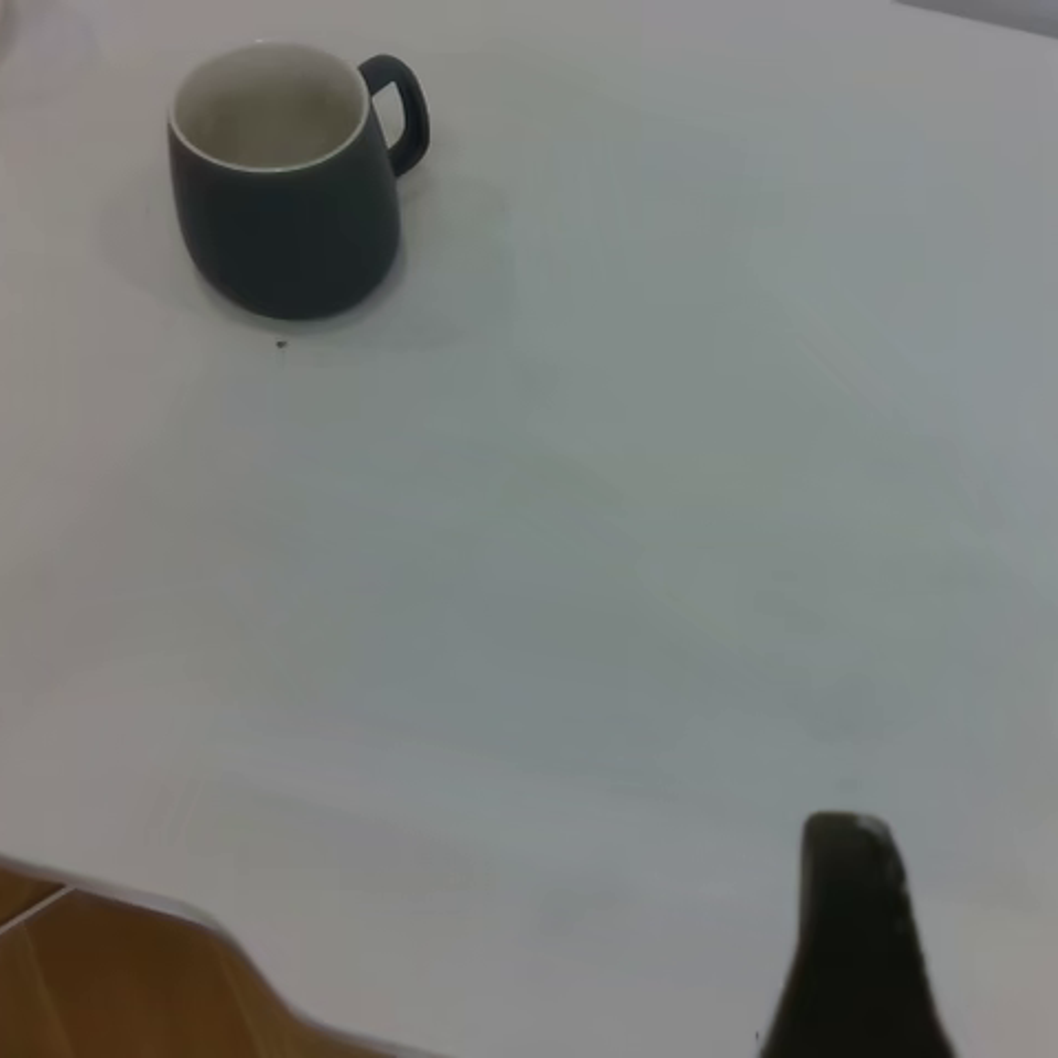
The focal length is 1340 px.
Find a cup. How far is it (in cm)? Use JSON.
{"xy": [285, 170], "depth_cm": 53.0}
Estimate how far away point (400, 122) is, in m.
0.642
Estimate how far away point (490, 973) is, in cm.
45.6
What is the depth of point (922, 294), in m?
0.627
